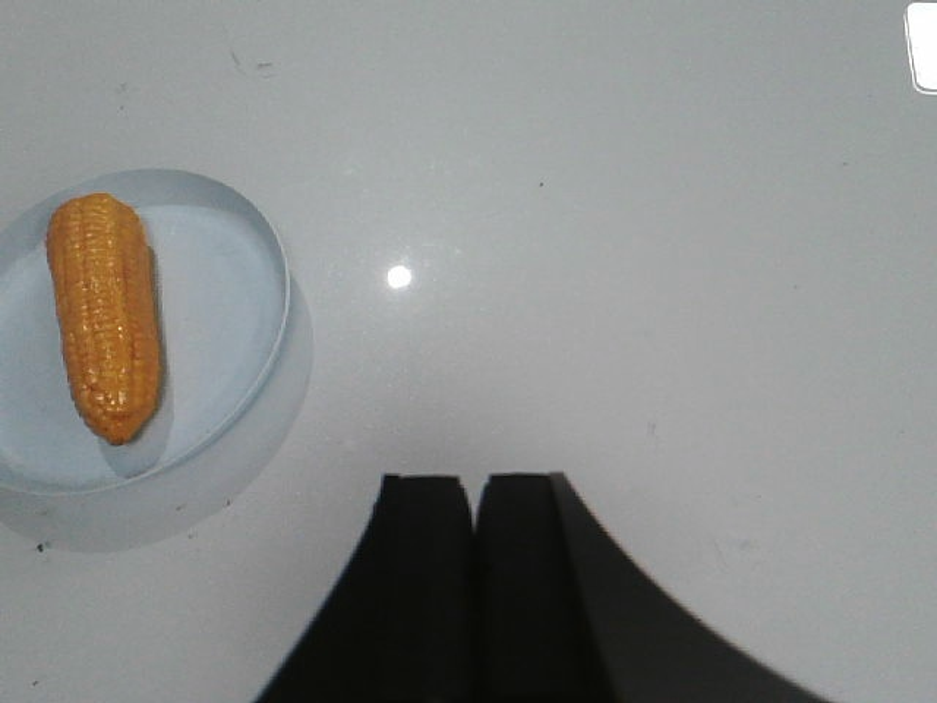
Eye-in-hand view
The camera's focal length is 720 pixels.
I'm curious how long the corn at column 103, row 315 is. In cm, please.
Maybe 13.1 cm.

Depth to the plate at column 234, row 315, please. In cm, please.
Somewhere near 38.1 cm.

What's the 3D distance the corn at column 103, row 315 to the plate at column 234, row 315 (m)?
That's roughly 0.063 m.

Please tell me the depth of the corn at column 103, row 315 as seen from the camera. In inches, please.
13.4 in from the camera.

